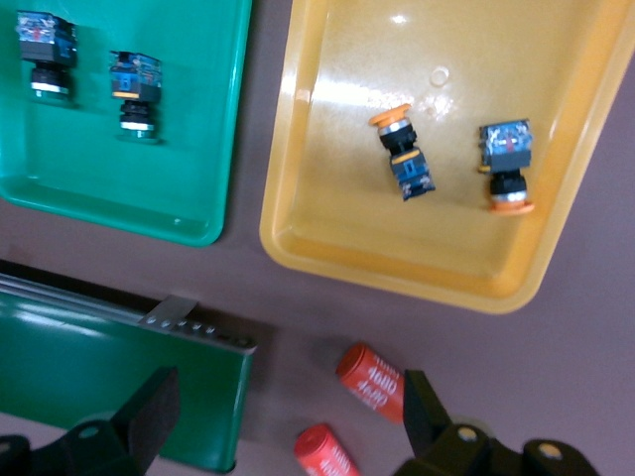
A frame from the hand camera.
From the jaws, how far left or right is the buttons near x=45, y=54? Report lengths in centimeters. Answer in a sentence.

The side-to-side move that centers the gripper on the buttons near x=45, y=54 is 24cm left.

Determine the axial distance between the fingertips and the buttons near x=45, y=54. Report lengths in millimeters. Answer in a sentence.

Projected onto the approach axis, the distance from the fingertips to the buttons near x=45, y=54 comes to 211mm.

